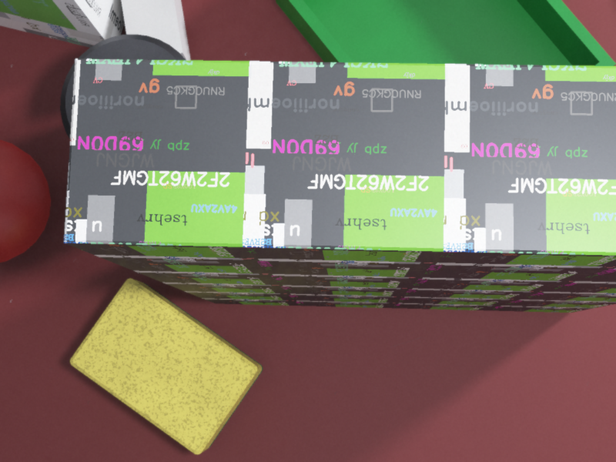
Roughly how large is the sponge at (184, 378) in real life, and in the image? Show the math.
Physical span ~ 9.5 cm
Edge pixels: (99, 319), (233, 412)
Span in pixels = sqrt((233 - 99)**2 + (412 - 319)**2) = 163 px
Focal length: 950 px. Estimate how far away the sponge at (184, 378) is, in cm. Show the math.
Distance = focal length * physical span / span in pixels = 950 * 9.5 / 163 = 55.4 cm
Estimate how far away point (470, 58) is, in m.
0.60
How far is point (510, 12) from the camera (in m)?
0.60
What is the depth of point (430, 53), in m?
0.60
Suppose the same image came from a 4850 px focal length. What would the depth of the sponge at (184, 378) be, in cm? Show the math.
Distance = focal length * physical span / span in pixels = 4850 * 9.5 / 163 = 282.7 cm
